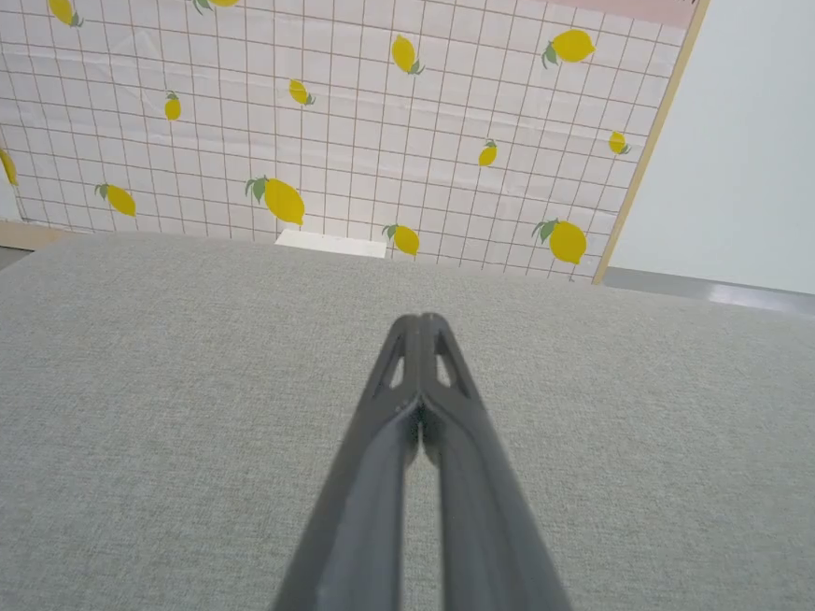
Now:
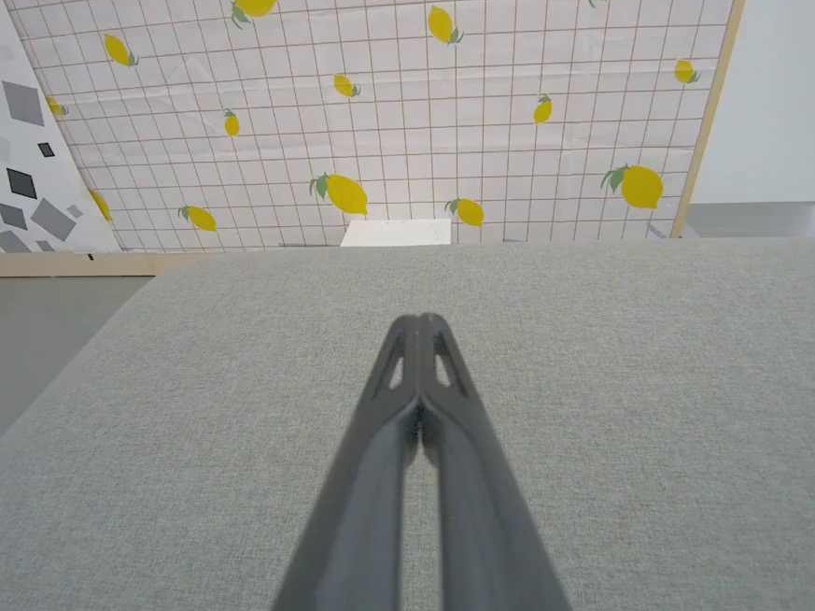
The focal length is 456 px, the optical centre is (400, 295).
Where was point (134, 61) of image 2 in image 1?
[78, 22]
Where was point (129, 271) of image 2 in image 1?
[24, 244]
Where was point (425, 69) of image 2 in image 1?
[382, 93]
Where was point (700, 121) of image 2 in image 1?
[624, 191]
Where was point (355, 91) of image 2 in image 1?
[309, 99]
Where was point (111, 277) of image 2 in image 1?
[2, 247]
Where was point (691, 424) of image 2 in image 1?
[596, 451]
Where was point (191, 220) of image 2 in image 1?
[109, 200]
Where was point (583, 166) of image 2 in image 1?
[517, 214]
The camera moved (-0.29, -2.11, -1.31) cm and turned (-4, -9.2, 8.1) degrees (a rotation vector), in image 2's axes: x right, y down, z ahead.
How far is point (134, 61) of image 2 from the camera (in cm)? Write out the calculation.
Same point in image 1: (78, 22)
Lens distortion: too large to triangulate
Estimated depth ≈ 82.8 cm
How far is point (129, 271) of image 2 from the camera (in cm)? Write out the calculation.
Same point in image 1: (24, 244)
Lens distortion: too large to triangulate
Estimated depth ≈ 113.9 cm
